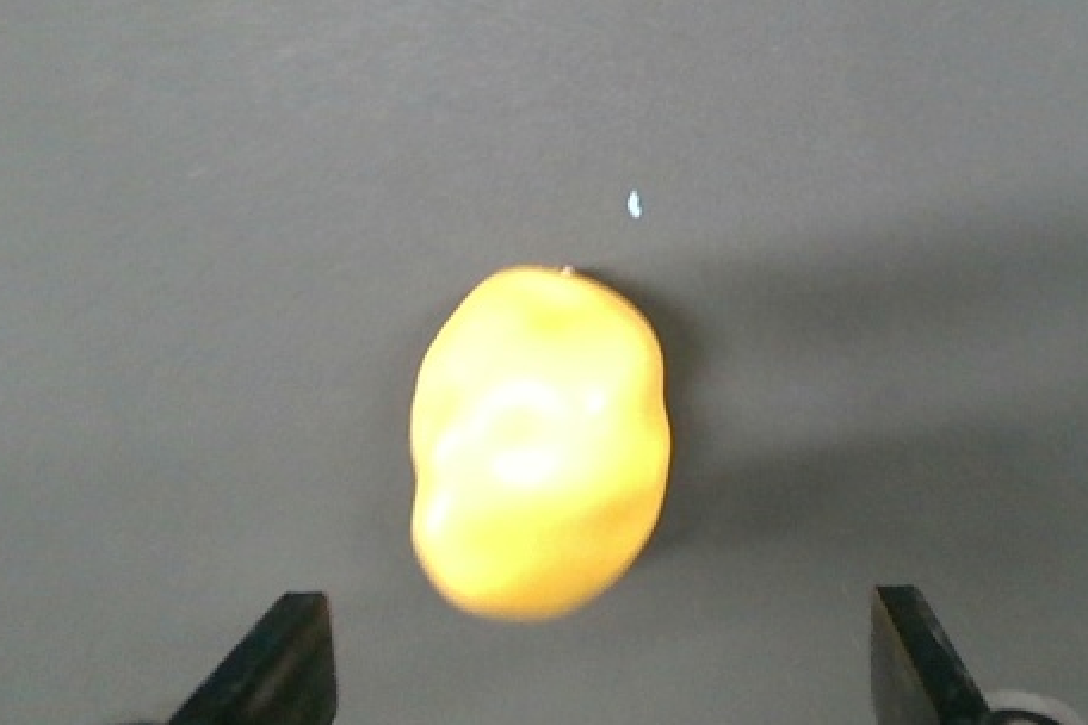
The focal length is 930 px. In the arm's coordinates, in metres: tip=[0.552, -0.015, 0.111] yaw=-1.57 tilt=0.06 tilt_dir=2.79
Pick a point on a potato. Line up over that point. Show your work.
Potato: at (540, 442)
Spot straight below the gripper: (629, 502)
Offset right in the image ≈ -0.021 m
Offset up in the image ≈ 0.018 m
Image right, in the arm's axes = (cos(yaw), sin(yaw)) = (cos(-1.57), sin(-1.57)) = (0.001, -1.000)
Image up, in the arm's axes = (-sin(yaw), cos(yaw)) = (1.000, 0.001)
Move = offset right · image right + offset up · image up = -0.021 · (0.001, -1.000) + 0.018 · (1.000, 0.001) = (0.018, 0.021) m
New position = tip + move = (0.552, -0.015) + (0.018, 0.021) = (0.570, 0.006) m
Distance to move = √(0.018² + 0.021²) = 0.028 m
Lined up already (within 0.02 m)? 0.028 ≥ 0.02, so no
